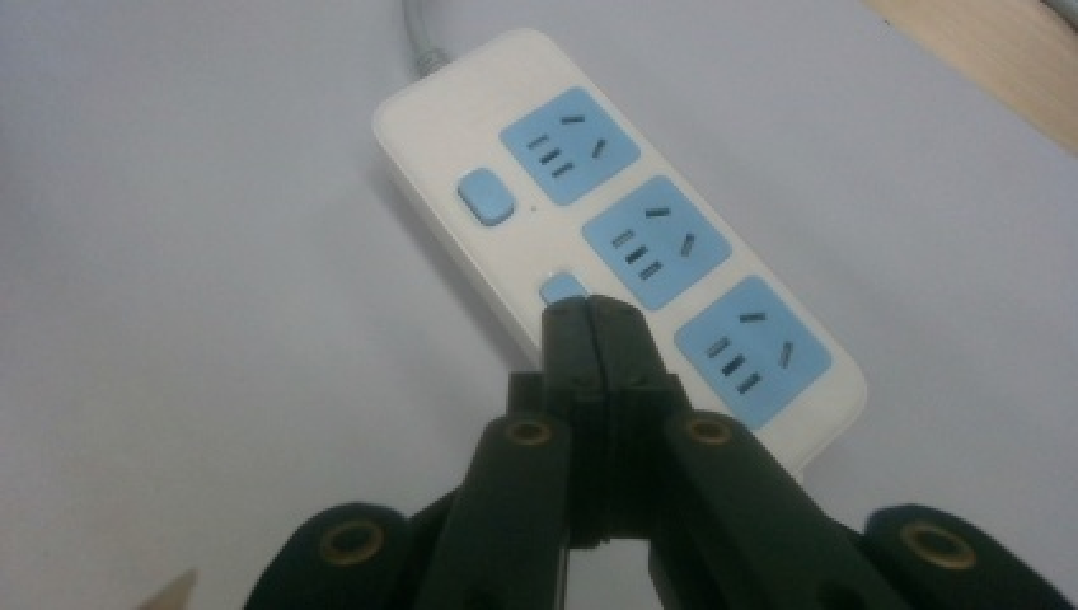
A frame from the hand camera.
Prompt: What width must the gripper clear to close on the blue push button at pixel (484, 194)?
Response: ~1.3 centimetres

Prompt: So how far away from us is the blue push button at pixel (484, 194) in this picture?
Response: ~16.9 centimetres

Prompt: How much distance lies between the white power strip at pixel (560, 209) and the blue push button at pixel (484, 194), point to point?
Response: ~2.4 centimetres

